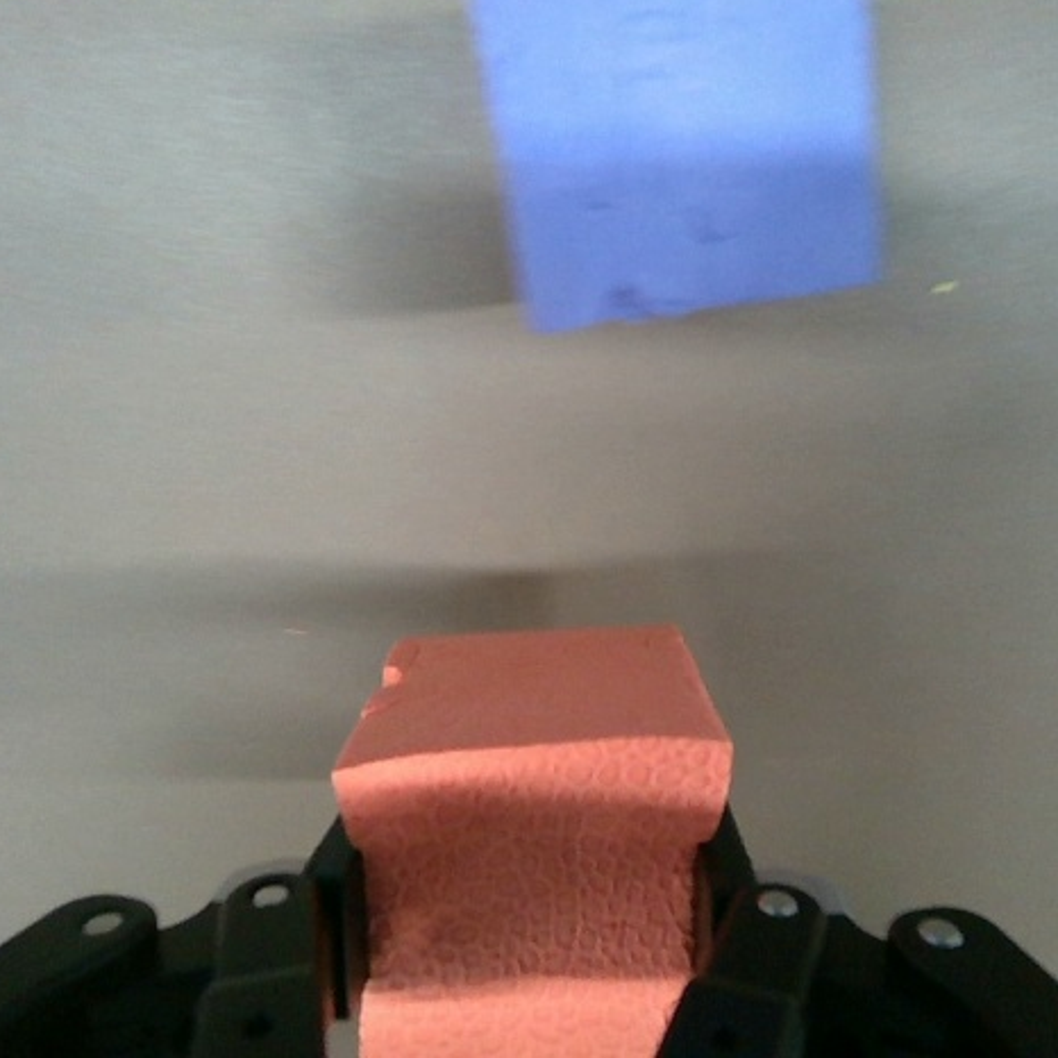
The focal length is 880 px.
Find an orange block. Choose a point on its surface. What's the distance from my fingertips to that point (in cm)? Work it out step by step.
Where the fingertips would meet: at (542, 855), depth ≈ 16.4 cm
Orange block: at (532, 784), depth ≈ 12.8 cm
Ahead = object depth - fingertip depth = 12.8 - 16.4 = -3.6 cm
Right of the fingertips ≈ 0.1 cm
Down from the fingertips ≈ -2.4 cm
Total distance = √(ahead² + right² + down²) = √((-3.6)² + 0.1² + (-2.4)²) = 4.3 cm
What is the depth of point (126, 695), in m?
0.23
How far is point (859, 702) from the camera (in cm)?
25.0
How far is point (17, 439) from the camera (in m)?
0.21
